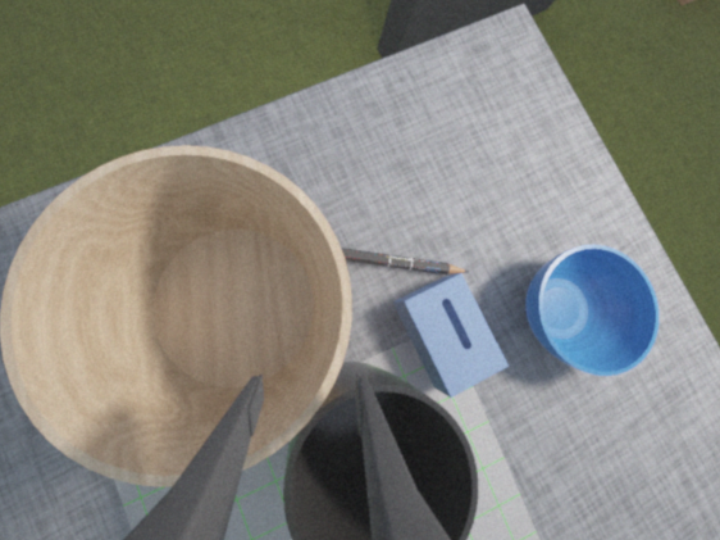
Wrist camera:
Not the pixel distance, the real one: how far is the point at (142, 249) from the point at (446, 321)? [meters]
0.230
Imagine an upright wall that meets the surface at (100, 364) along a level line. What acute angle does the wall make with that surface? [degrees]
4
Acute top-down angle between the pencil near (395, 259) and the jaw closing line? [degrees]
7
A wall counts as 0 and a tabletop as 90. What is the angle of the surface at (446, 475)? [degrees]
1
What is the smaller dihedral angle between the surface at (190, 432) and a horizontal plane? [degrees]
87
